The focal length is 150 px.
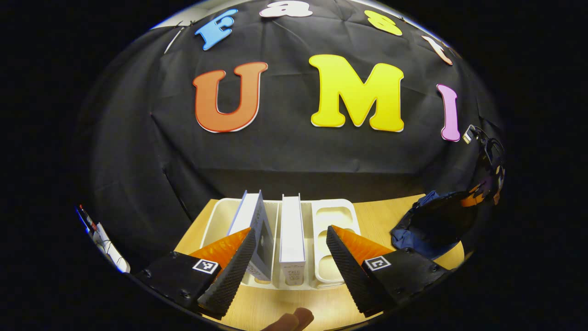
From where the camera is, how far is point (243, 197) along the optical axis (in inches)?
9.68

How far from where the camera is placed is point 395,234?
0.323 m

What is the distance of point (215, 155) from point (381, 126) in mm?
569

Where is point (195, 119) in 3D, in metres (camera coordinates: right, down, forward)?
(-0.346, -0.192, 0.405)

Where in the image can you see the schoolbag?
(427,225)

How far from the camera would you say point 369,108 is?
36.7 centimetres

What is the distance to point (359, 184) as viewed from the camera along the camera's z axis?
1.585 feet

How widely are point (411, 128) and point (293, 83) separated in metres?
0.433

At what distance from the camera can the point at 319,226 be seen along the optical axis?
249mm

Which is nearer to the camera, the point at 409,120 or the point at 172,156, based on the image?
the point at 409,120

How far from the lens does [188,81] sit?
1.128ft

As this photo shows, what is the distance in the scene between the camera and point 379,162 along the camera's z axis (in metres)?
0.439

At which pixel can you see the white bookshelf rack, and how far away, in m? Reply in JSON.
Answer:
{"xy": [331, 216], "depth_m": 0.276}

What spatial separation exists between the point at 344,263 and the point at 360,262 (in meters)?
0.016

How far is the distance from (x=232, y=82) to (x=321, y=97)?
286 millimetres

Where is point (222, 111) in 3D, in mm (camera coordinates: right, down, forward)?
(-227, -206, 397)

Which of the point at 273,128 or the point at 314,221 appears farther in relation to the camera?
the point at 273,128

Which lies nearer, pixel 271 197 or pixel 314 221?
pixel 314 221

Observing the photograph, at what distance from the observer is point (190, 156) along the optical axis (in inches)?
18.36
